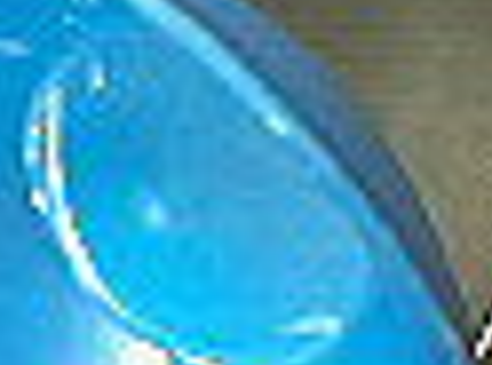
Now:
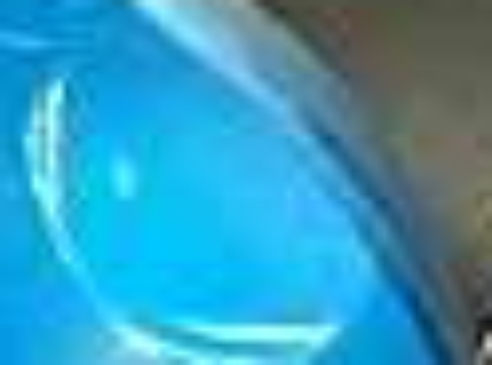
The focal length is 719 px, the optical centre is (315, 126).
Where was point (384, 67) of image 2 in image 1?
[385, 60]
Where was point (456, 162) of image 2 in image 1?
[457, 155]
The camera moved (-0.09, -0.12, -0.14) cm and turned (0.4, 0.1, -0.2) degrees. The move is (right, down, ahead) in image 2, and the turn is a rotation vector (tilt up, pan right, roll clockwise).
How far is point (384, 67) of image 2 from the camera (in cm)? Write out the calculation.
In image 1: (385, 60)
Lens distortion: small
With the camera's turn undone = (385, 60) rotated by (-0.4, -0.1, 0.2) degrees = (384, 65)
Parallax in y = 65 − 67 = -2 px, too small to triangulate
Estimated depth ≈ 44.3 cm
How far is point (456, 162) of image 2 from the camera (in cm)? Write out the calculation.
In image 1: (457, 155)
Lens distortion: small
With the camera's turn undone = (457, 155) rotated by (-0.4, -0.1, 0.2) degrees = (456, 161)
Parallax in y = 161 − 162 = -1 px, too small to triangulate
Estimated depth ≈ 41.5 cm
